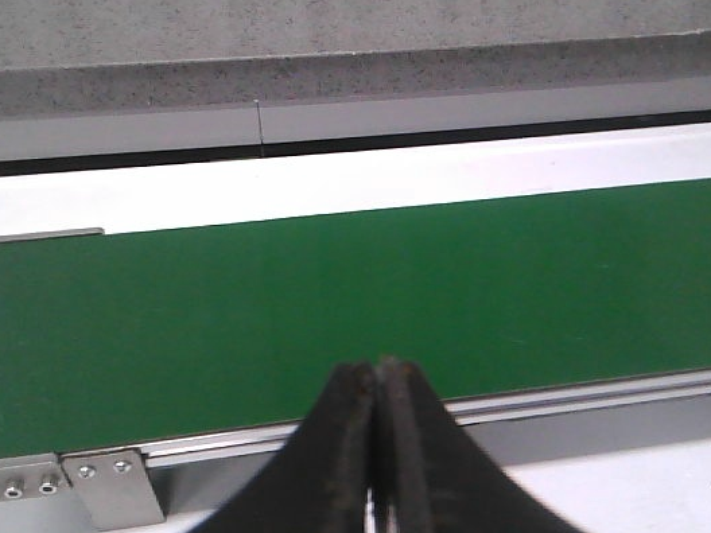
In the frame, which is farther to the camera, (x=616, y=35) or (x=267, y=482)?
(x=616, y=35)

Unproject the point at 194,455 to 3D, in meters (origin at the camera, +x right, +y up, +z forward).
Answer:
(-0.076, -0.089, 0.317)

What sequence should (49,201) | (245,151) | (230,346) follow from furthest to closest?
(245,151) > (49,201) > (230,346)

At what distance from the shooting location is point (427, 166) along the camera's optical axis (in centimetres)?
57.5

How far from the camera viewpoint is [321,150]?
1.948ft

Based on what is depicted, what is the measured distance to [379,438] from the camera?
0.108 meters

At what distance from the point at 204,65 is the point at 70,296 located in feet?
0.739

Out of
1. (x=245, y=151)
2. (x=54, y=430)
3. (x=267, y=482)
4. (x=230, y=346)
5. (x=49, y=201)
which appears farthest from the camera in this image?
(x=245, y=151)

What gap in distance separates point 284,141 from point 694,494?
0.408 meters

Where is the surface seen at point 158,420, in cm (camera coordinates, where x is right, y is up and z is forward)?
(-9.2, -7.2, 31.5)

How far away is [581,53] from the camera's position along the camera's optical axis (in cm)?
54.8

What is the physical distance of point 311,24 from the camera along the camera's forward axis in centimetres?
55.5

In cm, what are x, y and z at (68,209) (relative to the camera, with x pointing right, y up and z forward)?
(-22.8, 4.6, 53.2)

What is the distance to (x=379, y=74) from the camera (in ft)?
1.765

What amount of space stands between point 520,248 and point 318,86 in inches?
9.26

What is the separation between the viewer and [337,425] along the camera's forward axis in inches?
3.68

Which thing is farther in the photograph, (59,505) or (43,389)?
(59,505)

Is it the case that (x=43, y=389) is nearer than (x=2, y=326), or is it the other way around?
(x=43, y=389)

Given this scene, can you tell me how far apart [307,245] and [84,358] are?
138 millimetres

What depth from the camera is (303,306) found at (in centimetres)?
36.7

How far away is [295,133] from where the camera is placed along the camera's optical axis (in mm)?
580

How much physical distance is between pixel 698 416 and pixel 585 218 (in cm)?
13.5
